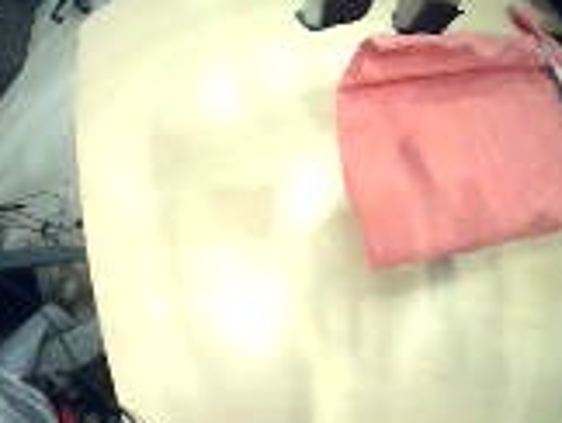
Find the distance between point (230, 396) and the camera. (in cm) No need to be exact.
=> About 22 centimetres from the camera.
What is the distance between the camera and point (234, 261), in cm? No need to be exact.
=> About 24 centimetres from the camera.
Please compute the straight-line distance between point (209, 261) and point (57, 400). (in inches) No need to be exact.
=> My estimate is 40 inches.
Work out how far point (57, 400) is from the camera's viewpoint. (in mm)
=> That's 539 millimetres.
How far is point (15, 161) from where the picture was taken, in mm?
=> Somewhere near 1454 millimetres.
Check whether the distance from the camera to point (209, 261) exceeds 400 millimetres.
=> No
